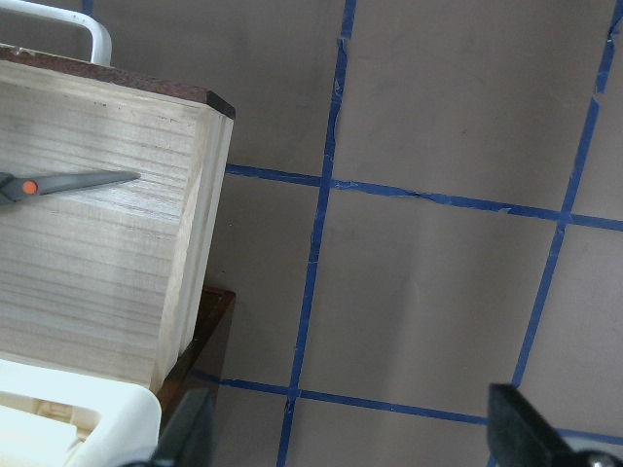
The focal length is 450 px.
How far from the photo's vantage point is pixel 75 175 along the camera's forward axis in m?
0.344

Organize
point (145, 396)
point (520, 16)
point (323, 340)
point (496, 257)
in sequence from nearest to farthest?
point (145, 396), point (520, 16), point (496, 257), point (323, 340)

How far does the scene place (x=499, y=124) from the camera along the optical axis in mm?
426

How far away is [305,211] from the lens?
1.497 feet

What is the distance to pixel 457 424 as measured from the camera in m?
0.505

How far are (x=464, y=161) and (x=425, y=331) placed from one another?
18.3 centimetres

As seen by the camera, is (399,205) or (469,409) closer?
(399,205)

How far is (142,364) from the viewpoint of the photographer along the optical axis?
37.1 cm

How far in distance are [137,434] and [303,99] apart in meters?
0.312

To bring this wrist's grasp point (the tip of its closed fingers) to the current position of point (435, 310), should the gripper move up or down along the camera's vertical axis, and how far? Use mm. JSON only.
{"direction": "down", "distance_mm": 25}

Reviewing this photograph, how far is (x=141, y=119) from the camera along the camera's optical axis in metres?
0.330

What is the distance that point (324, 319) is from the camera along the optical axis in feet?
1.584

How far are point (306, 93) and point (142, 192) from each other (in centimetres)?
18.0

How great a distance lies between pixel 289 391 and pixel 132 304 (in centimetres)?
22.1

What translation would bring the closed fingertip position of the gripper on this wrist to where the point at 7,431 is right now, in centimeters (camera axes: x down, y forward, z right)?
(4.1, 6.5, -16.7)

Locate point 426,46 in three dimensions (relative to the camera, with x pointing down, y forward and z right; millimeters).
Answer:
(-170, 413, 101)

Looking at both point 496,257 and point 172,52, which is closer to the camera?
point 172,52

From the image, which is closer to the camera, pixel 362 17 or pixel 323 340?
pixel 362 17

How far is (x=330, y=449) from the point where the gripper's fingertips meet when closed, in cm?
41.0

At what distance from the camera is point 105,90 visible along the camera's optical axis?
0.963 ft

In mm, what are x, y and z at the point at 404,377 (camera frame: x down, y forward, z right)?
(161, 494, 96)

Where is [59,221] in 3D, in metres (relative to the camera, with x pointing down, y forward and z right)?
(-0.007, 0.352, -0.202)

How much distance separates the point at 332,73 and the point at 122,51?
7.97 inches

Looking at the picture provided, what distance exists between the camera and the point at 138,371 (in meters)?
0.373

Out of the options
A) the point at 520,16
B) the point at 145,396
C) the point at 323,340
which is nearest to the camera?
the point at 145,396

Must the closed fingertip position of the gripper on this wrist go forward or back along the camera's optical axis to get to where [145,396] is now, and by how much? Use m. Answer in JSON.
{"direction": "forward", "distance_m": 0.109}

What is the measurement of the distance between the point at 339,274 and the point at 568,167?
247 mm
